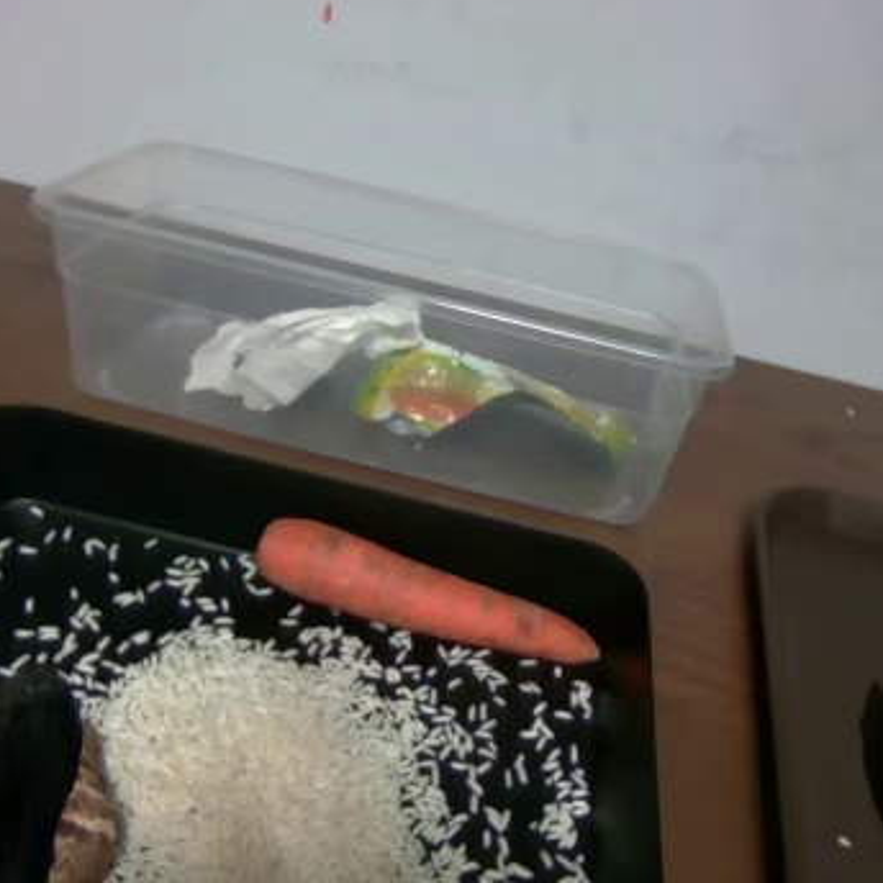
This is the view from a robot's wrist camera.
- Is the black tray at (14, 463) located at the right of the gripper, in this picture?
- no
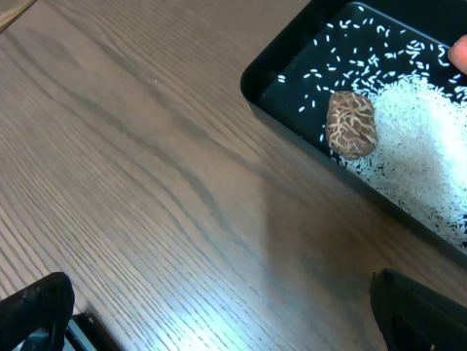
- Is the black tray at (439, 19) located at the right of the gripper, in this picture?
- yes
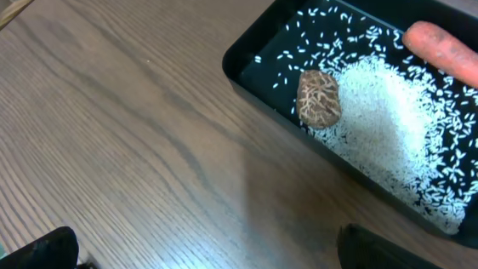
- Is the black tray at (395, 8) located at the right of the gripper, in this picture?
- yes
